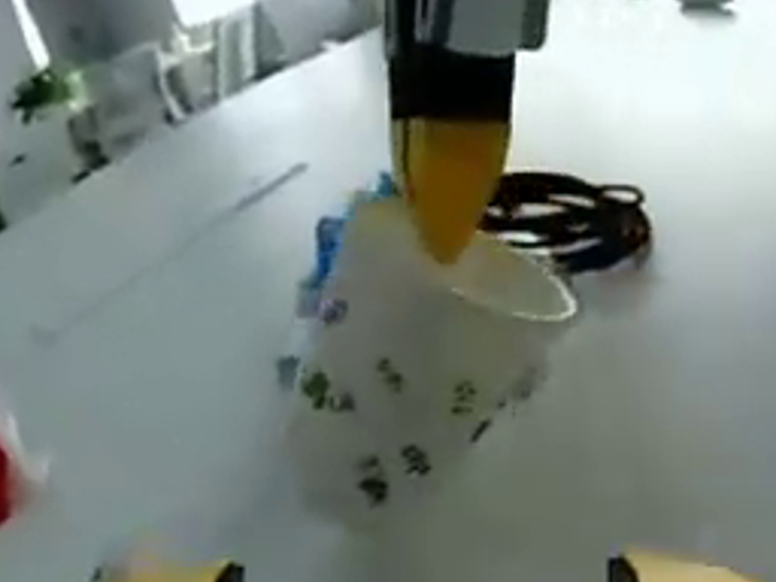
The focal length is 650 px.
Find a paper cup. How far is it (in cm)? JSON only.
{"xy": [425, 350], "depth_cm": 15.1}
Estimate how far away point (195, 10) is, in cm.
390.4
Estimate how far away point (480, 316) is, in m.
0.15
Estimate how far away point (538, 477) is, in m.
0.21
